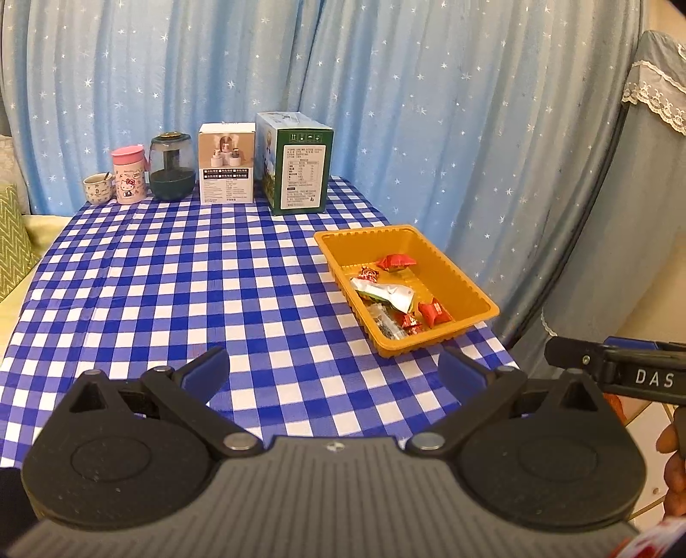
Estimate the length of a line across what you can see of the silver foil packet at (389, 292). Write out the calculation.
True span ~ 9.8 cm
Edge pixels: (358, 278), (412, 303)
Span in pixels = sqrt((412 - 358)**2 + (303 - 278)**2) = 60 px
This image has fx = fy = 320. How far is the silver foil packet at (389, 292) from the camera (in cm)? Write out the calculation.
Distance from the camera = focal length * true span / span in pixels = 320 * 9.8 / 60 = 52.3 cm
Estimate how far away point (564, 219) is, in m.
1.050
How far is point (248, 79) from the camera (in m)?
0.751
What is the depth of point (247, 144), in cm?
67.0
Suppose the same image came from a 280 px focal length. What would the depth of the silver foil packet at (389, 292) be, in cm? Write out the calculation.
Distance from the camera = focal length * true span / span in pixels = 280 * 9.8 / 60 = 45.7 cm
